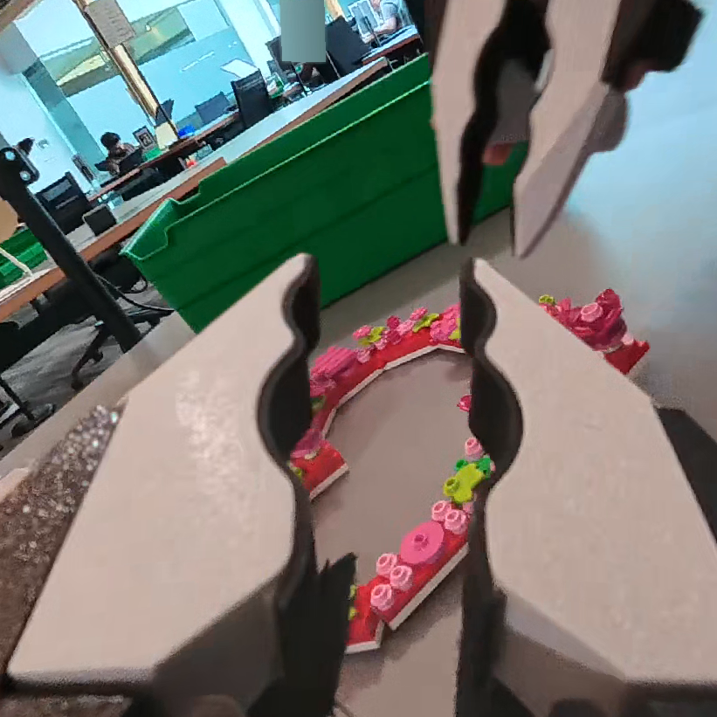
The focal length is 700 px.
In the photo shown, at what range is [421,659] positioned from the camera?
0.20 metres

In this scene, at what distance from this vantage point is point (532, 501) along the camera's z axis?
80 millimetres

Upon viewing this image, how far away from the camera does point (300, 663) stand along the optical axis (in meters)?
0.22

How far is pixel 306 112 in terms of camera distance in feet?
8.54

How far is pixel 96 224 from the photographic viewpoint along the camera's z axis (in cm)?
202.6

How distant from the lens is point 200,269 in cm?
47.4

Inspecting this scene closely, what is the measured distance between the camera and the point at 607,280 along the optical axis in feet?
1.08

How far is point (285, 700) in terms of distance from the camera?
21.1 centimetres
